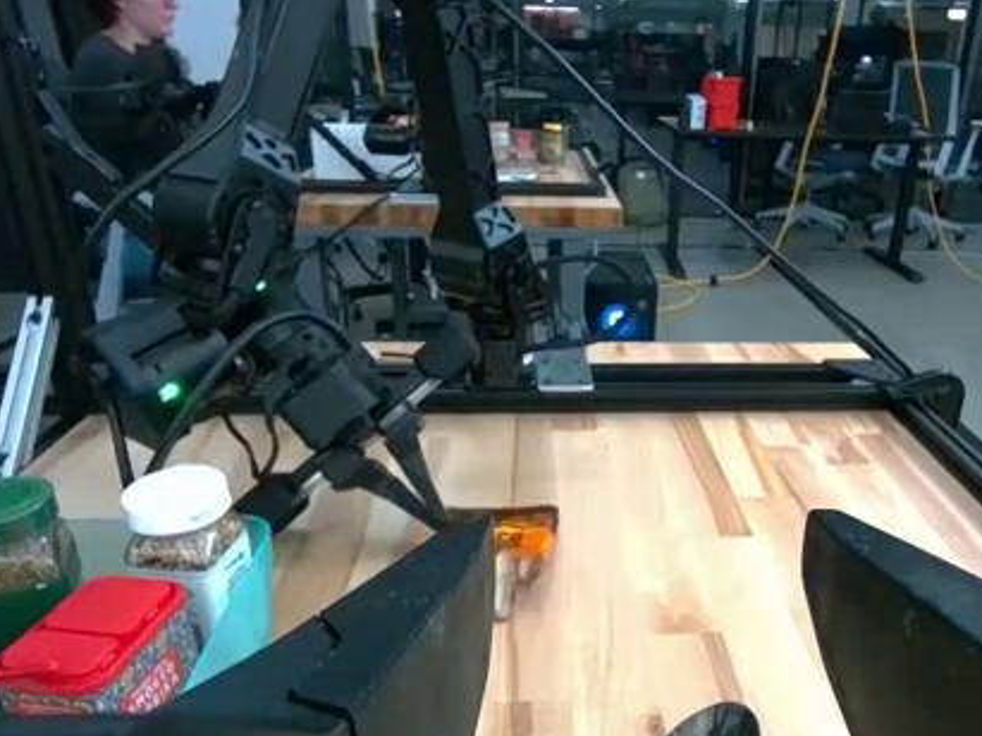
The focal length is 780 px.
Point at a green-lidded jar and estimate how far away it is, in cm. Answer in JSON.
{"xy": [5, 534], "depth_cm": 34.2}
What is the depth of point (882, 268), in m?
4.617
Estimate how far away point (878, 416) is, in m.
0.729
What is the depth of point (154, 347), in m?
0.439
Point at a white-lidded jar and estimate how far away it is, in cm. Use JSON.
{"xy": [185, 548], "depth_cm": 35.9}
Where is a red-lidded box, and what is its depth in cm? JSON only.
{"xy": [101, 663], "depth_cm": 30.1}
